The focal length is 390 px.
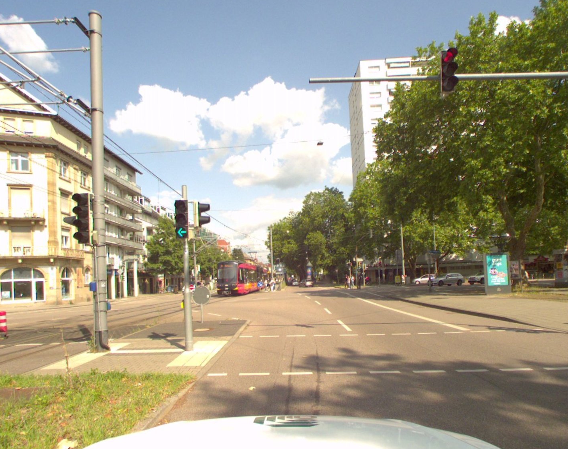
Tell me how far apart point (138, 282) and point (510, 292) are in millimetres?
59825

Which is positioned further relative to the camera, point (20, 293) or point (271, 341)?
point (20, 293)

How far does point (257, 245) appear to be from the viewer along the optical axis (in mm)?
50196

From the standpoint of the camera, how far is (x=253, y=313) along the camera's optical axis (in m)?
17.6

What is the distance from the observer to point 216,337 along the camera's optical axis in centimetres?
966

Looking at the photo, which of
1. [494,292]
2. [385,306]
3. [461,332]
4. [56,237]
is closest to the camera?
[461,332]

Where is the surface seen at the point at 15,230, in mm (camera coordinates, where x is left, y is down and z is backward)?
(25325, 648, -36443)

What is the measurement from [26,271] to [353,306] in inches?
1270

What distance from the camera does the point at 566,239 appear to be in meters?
58.9

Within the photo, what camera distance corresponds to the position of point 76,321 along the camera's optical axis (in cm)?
1688

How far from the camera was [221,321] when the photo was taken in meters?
13.1

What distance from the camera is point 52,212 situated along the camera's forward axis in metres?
37.7

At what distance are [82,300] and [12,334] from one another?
104 ft

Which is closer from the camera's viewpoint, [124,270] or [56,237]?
[56,237]

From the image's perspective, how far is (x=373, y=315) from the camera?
14975 mm

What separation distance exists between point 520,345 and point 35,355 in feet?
34.0

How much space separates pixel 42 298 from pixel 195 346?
115ft

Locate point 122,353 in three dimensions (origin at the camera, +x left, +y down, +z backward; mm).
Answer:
(3458, 2710, -7983)

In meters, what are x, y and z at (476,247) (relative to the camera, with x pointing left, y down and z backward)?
(-31.53, 4.00, -63.95)

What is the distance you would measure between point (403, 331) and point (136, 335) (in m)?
7.36

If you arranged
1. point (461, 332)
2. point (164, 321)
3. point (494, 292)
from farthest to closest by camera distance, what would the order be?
1. point (494, 292)
2. point (164, 321)
3. point (461, 332)

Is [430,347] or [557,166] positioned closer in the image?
[430,347]

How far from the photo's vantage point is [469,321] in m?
12.3
